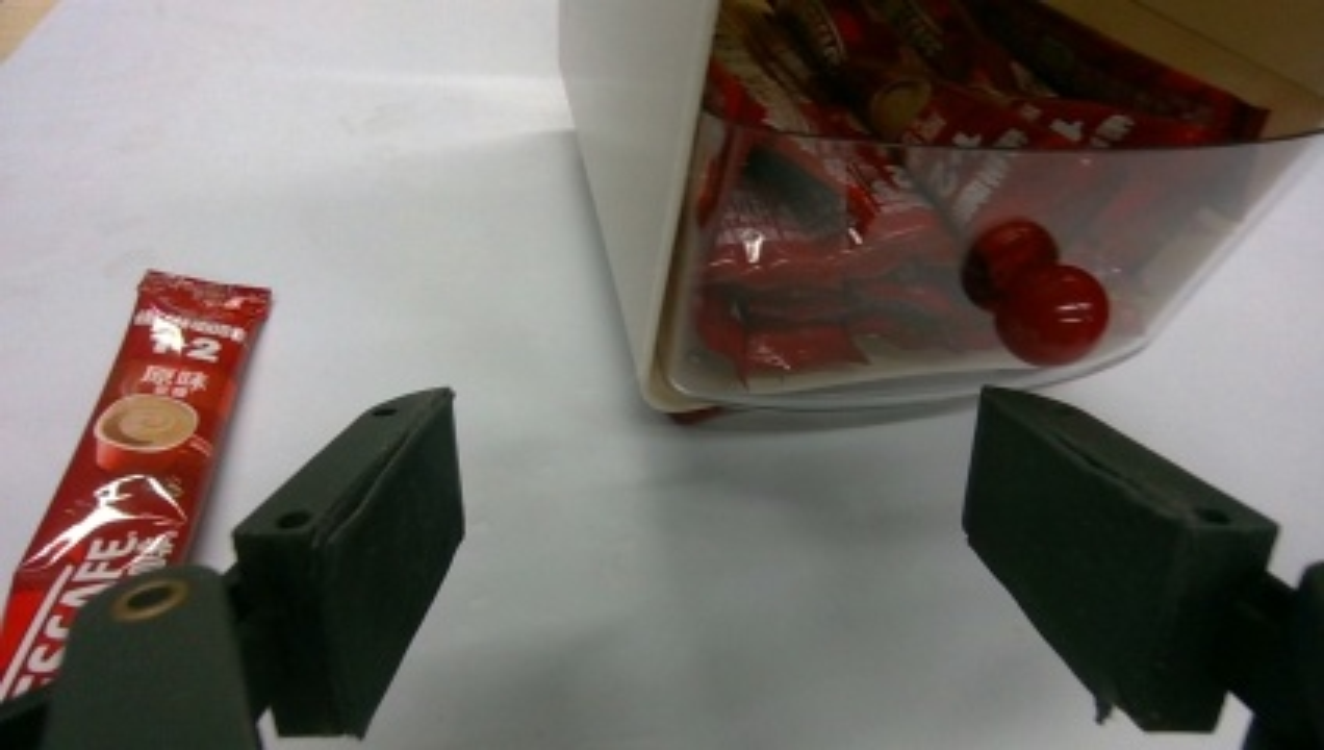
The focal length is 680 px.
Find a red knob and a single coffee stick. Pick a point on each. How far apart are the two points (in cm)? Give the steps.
Red knob: pixel (1050, 314), depth: about 11.1 cm
Single coffee stick: pixel (132, 454), depth: about 12.5 cm
Difference across the image: about 16.5 cm
Depth difference = 12.5 - 11.1 = 1.4 cm
Distance = sqrt(difference across the image^2 + depth difference^2) = sqrt(16.5^2 + 1.4^2) = 16.6 cm
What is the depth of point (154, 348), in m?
0.144
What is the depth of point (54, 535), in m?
0.113
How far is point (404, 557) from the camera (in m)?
0.078
